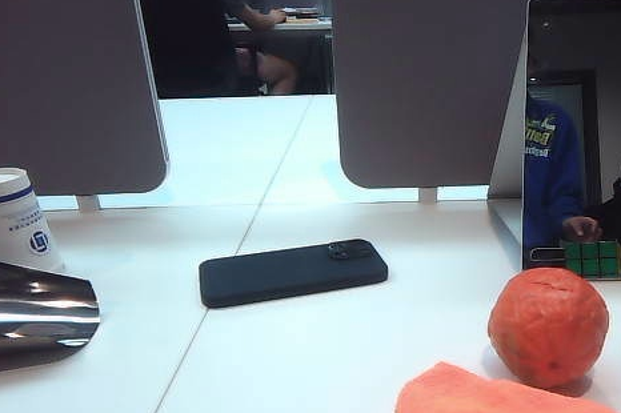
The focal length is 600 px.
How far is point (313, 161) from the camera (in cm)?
89.1
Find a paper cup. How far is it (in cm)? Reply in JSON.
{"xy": [7, 221], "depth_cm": 51.1}
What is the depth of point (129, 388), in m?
0.402
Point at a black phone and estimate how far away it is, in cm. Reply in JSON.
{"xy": [293, 272], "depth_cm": 53.2}
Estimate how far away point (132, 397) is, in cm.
39.3
